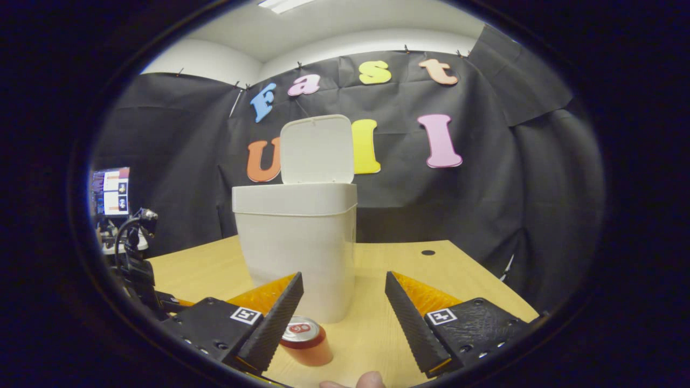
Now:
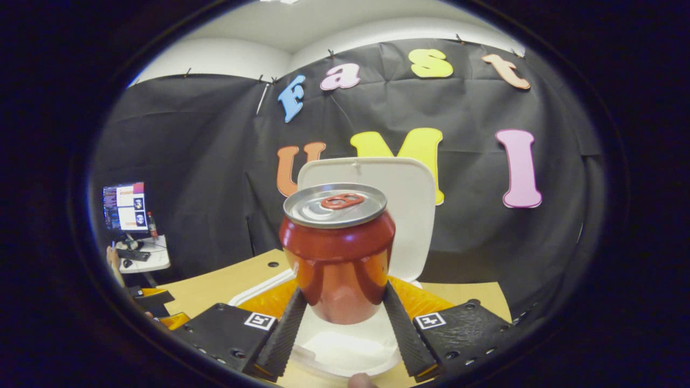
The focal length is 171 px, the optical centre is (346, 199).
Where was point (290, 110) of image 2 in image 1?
[261, 112]
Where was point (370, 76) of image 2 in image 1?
[327, 84]
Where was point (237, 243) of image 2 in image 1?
[209, 230]
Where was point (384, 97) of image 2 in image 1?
[336, 100]
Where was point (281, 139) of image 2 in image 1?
[251, 136]
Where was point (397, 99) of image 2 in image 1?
[345, 102]
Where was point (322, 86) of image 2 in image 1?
[289, 92]
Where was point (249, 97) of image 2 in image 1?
[225, 100]
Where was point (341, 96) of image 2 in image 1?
[304, 100]
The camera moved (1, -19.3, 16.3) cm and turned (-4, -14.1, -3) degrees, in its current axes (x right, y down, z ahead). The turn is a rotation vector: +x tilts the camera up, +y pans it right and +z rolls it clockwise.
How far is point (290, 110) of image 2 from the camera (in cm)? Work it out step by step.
Same point in image 1: (261, 112)
Lens distortion: too large to triangulate
Estimated depth ≈ 83.2 cm
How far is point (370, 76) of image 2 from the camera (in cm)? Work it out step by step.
Same point in image 1: (327, 84)
Lens distortion: too large to triangulate
Estimated depth ≈ 59.3 cm
